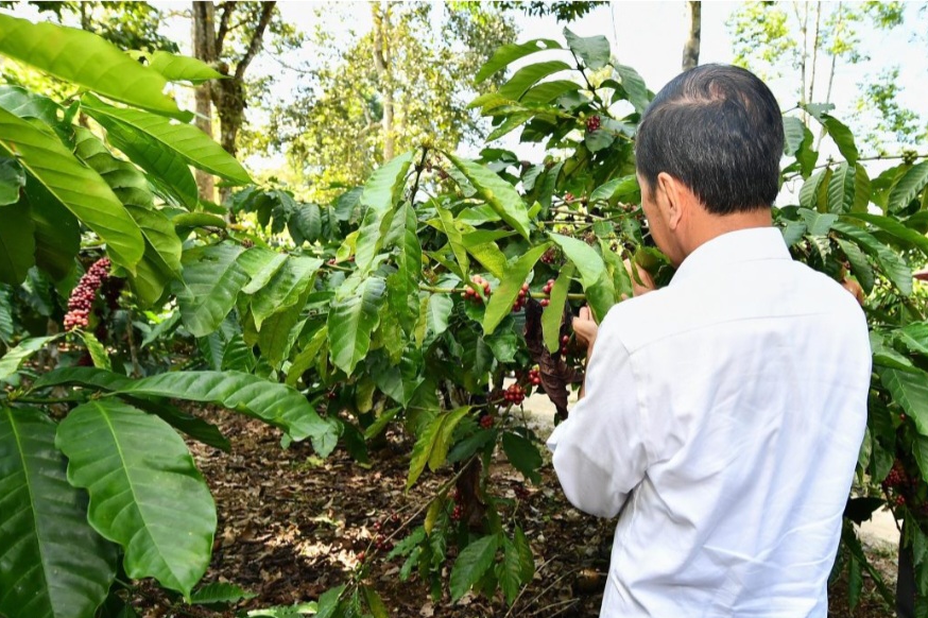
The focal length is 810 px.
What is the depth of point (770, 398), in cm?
90.4
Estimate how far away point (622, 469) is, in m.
0.96
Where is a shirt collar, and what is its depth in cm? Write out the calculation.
Pixel: (734, 252)
Endpoints: (672, 276), (782, 238)
Apparent span = √((782 - 672)² + (276 - 238)²) = 116 px
Real span ≈ 13.9 cm
Depth = focal length × real span / apparent span = 810 × 13.9 / 116 = 97.1 cm
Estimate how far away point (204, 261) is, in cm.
111.0
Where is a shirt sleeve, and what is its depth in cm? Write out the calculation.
Pixel: (601, 433)
Endpoints: (594, 514), (607, 324)
Apparent span = √((607 - 594)² + (514 - 324)²) = 190 px
Real span ≈ 22.9 cm
Depth = focal length × real span / apparent span = 810 × 22.9 / 190 = 97.6 cm
